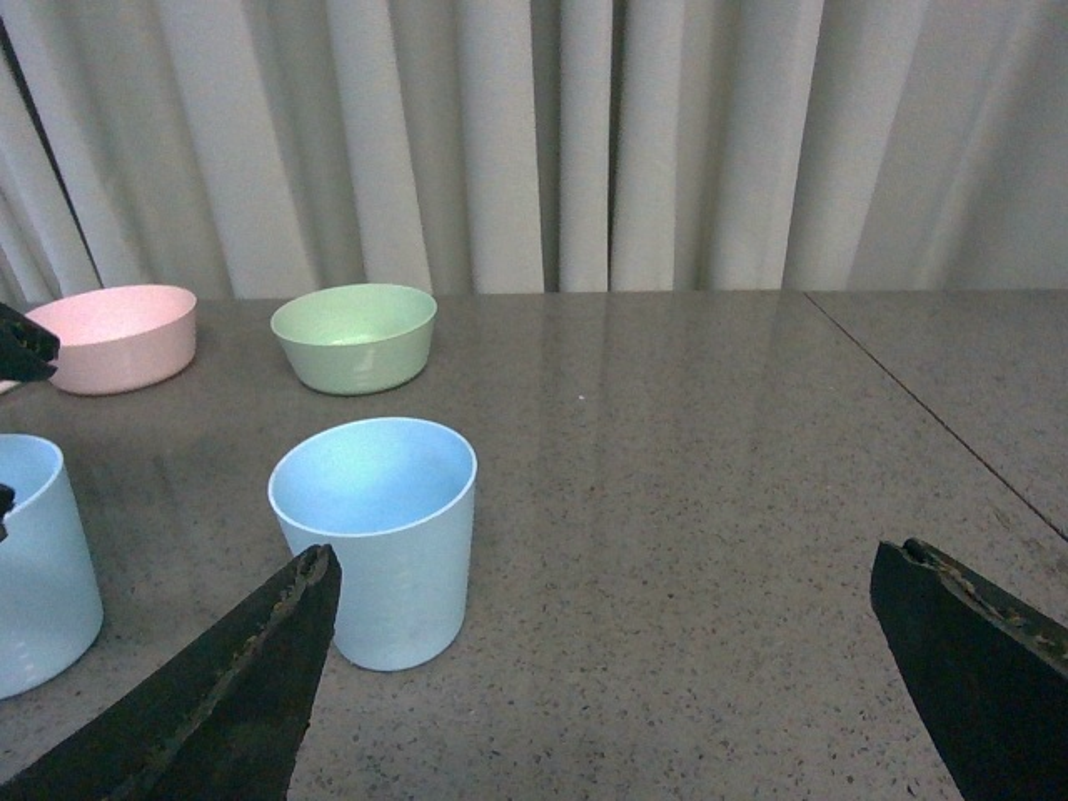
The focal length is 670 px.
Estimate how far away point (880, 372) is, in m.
0.495
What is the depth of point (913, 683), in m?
0.091
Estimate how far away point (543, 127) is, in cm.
59.2
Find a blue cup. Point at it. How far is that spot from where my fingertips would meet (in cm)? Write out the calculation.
Where the fingertips would meet: at (586, 558), depth: about 10.0 cm
Blue cup: at (376, 534), depth: about 21.7 cm
Ahead = object depth - fingertip depth = 21.7 - 10.0 = 11.7 cm
Right of the fingertips: about -6.0 cm
Down from the fingertips: about 1.9 cm
Total distance = sqrt(ahead^2 + right^2 + down^2) = sqrt(11.7^2 + (-6.0)^2 + 1.9^2) = 13.3 cm
